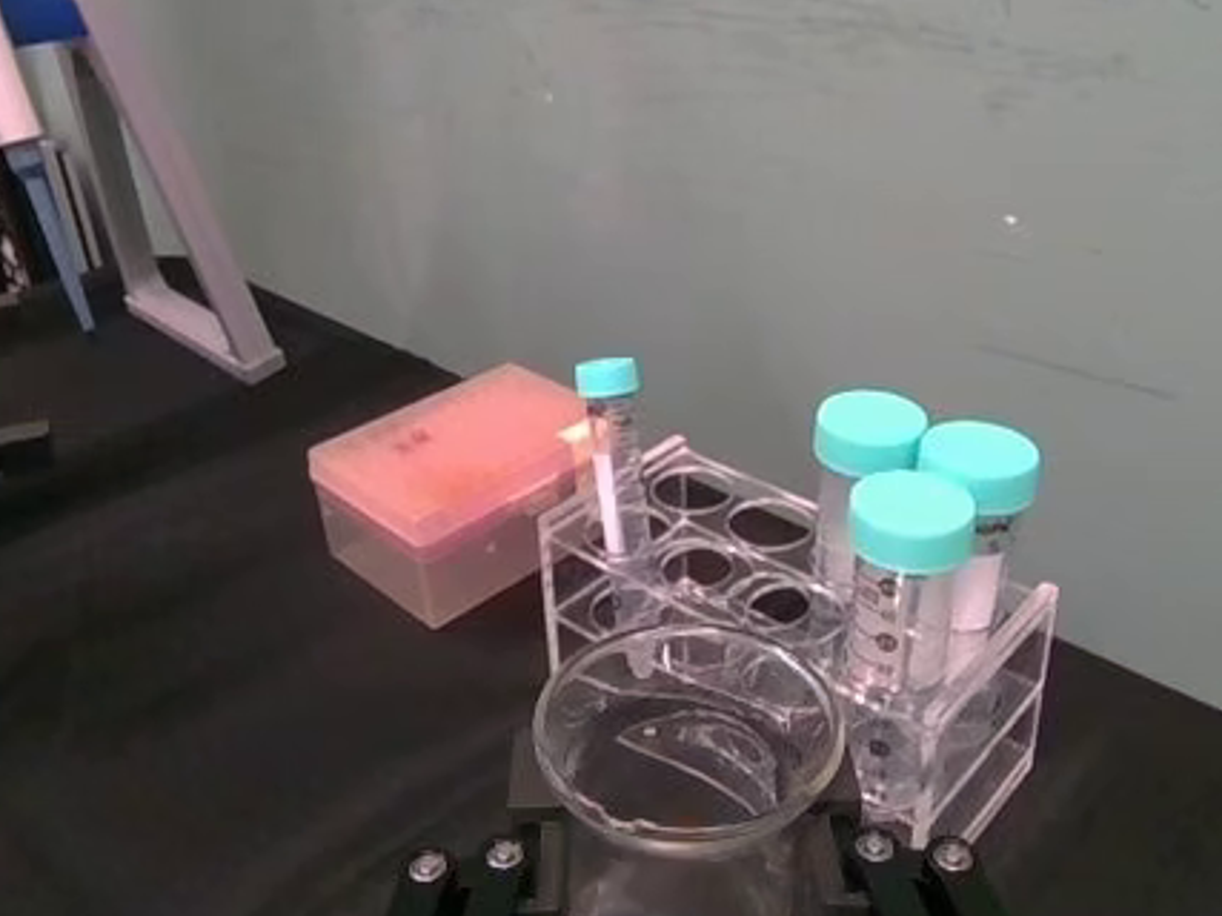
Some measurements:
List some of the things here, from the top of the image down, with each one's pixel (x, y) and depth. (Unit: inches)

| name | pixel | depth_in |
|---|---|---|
| tube with teal cap | [611, 387] | 15.2 |
| tube with teal cap | [862, 433] | 13.4 |
| tube with teal cap | [1000, 468] | 12.6 |
| pink plastic box | [436, 502] | 17.5 |
| tube with teal cap | [911, 528] | 11.7 |

